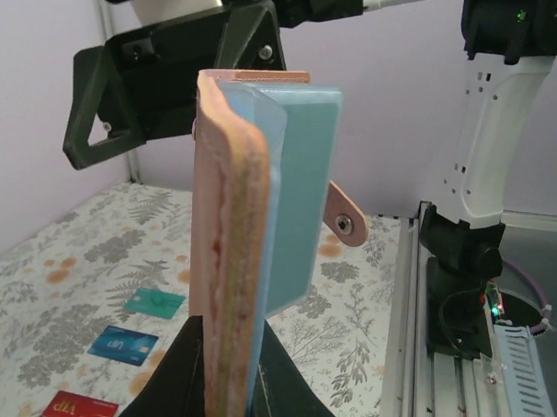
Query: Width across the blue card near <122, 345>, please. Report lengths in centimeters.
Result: 4.5
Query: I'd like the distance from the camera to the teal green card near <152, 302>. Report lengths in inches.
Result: 24.4
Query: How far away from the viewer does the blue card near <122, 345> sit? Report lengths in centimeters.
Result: 54.6
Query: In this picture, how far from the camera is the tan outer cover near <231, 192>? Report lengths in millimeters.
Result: 59
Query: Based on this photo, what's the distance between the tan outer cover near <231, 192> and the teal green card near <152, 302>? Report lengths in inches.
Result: 23.5
